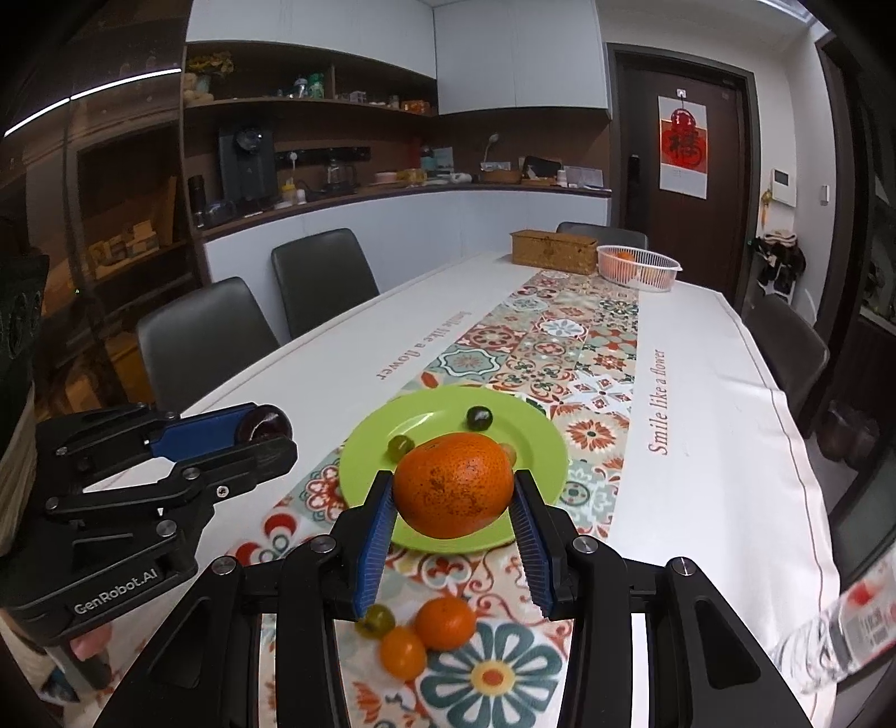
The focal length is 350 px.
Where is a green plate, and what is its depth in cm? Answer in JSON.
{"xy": [421, 415], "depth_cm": 39.0}
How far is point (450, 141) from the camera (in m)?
1.96
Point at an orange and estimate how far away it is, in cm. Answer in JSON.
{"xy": [452, 484], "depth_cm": 10.2}
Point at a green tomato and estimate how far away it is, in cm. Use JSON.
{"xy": [378, 623], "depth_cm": 18.6}
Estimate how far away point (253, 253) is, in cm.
91.6
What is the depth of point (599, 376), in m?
0.47
